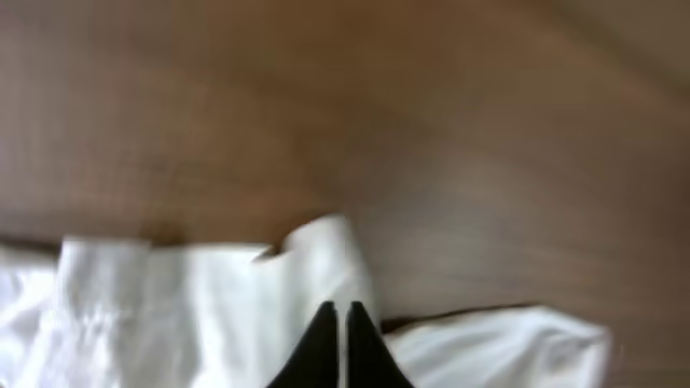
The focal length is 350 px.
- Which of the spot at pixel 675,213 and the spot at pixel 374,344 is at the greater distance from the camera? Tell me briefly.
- That would be the spot at pixel 675,213.
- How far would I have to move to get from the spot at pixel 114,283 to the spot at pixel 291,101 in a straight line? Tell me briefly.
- Around 93 mm, point to point.
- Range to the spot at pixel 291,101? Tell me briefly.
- 143 mm.
